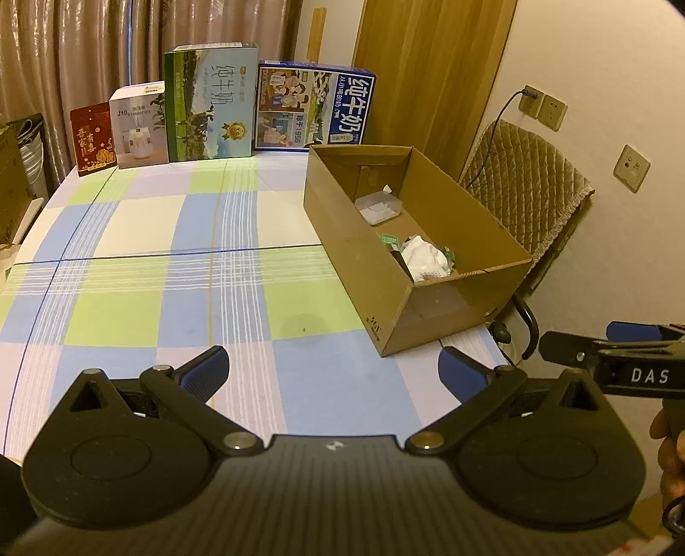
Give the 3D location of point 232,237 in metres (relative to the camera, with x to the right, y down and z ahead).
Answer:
(-0.166, -0.055, 0.504)

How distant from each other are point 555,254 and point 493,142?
1.264ft

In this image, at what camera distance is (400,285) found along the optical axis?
0.314 metres

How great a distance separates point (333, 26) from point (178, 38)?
0.818 metres

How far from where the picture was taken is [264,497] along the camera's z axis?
4.4 centimetres

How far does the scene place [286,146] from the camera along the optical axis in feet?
2.467

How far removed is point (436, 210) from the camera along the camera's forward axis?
0.551m

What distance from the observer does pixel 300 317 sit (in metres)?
0.412

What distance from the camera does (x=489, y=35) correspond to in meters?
0.704

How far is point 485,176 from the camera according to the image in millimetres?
890

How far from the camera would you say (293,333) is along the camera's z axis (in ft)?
1.287

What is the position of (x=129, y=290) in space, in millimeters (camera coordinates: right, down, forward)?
(-293, 28, 391)

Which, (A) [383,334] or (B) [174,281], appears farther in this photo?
(B) [174,281]

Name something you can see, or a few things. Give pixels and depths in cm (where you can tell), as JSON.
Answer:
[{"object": "open cardboard box", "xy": [433, 308], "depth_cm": 34.0}, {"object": "crumpled white cloth", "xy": [425, 258], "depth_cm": 42.3}, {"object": "checked tablecloth", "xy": [171, 265], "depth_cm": 43.9}, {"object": "clear plastic container", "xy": [379, 208]}, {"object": "quilted chair", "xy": [526, 200], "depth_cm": 75.2}]

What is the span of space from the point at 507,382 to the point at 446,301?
0.269 meters

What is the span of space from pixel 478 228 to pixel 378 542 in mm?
491

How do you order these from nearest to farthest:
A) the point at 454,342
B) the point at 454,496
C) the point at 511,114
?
1. the point at 454,496
2. the point at 454,342
3. the point at 511,114

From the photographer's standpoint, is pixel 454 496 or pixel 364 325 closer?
pixel 454 496
